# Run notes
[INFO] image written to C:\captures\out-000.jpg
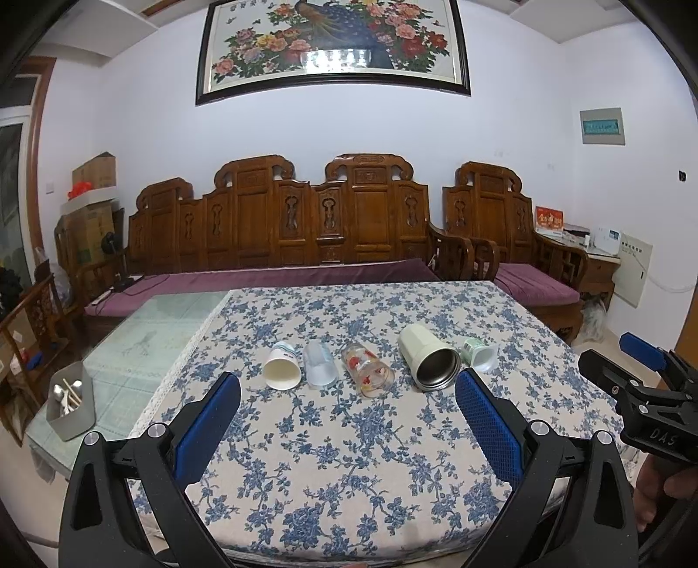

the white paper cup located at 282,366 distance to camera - 46 cm
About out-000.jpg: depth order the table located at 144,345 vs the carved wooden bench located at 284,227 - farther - the carved wooden bench
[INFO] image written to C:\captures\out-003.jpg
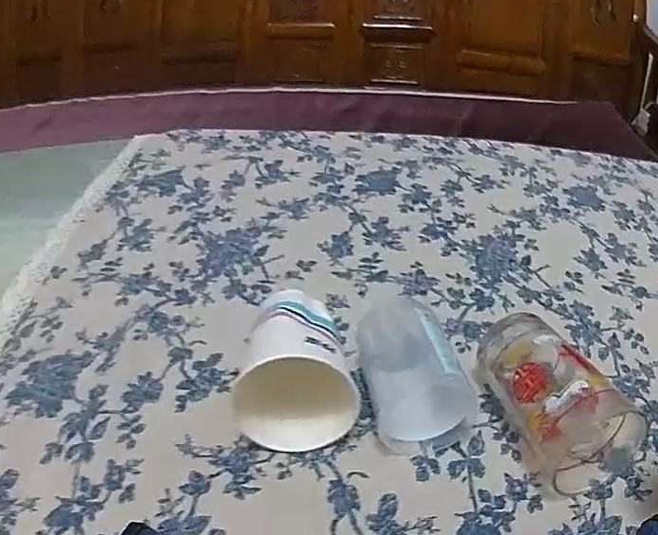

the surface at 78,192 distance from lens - 64 cm
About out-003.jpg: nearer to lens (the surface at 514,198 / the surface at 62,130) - the surface at 514,198
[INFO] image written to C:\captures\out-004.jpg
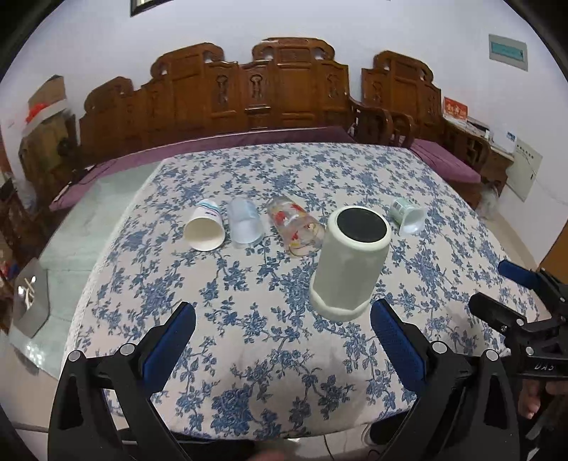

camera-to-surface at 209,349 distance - 25 cm
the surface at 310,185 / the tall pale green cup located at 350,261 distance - 35 cm
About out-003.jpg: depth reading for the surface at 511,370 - 32 cm
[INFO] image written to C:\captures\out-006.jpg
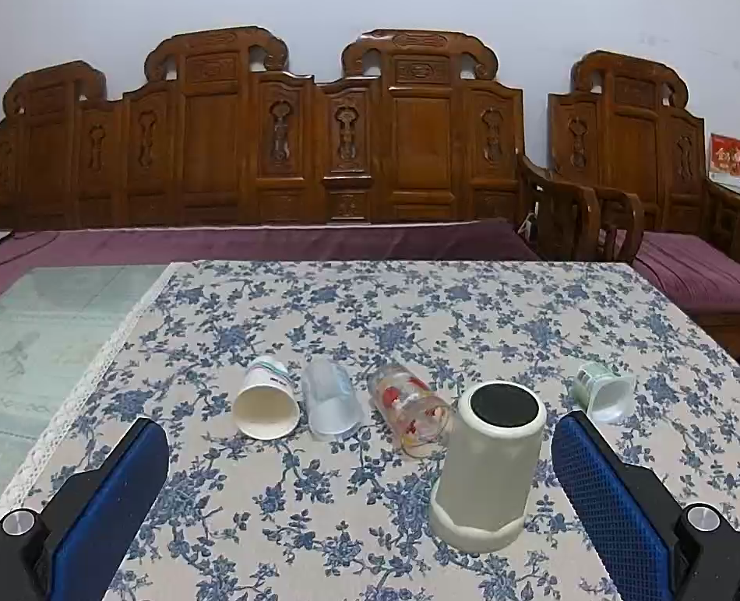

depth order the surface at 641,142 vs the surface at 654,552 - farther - the surface at 641,142
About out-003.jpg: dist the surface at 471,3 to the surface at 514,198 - 86 cm
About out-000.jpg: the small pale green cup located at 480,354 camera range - 48 cm
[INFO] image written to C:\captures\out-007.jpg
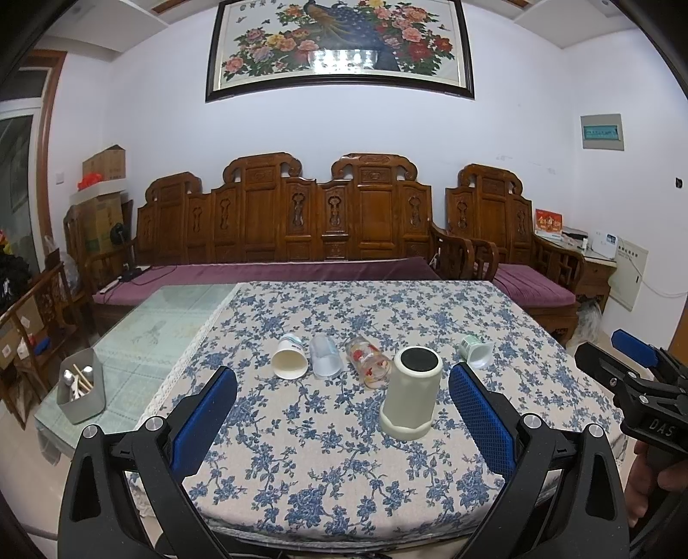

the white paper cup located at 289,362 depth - 49 cm
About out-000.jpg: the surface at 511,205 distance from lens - 149 cm
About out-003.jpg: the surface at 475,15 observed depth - 125 cm
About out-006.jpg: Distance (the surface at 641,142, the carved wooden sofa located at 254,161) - 140 cm
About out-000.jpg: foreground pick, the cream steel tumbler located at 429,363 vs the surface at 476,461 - the surface at 476,461
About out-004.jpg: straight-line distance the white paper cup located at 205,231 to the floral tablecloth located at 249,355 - 21 cm
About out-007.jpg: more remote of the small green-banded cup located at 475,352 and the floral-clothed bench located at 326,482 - the small green-banded cup
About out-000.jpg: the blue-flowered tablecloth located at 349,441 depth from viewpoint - 36 cm
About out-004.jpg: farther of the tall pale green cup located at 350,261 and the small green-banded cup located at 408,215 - the small green-banded cup
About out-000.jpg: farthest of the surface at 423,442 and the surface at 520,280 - the surface at 520,280
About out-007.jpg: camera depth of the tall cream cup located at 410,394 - 33 cm
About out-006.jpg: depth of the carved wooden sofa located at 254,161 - 152 cm
